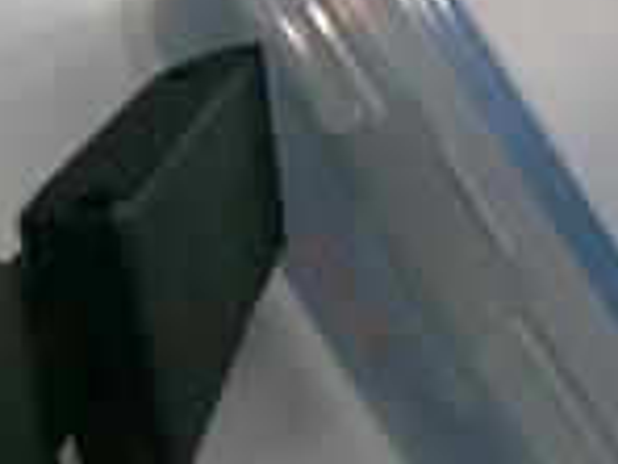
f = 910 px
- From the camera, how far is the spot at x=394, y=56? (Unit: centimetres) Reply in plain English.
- 8 cm from the camera.
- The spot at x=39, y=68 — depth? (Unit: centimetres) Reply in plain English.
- The camera is 14 cm from the spot at x=39, y=68.
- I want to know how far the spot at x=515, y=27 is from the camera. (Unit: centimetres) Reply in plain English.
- Around 9 cm.
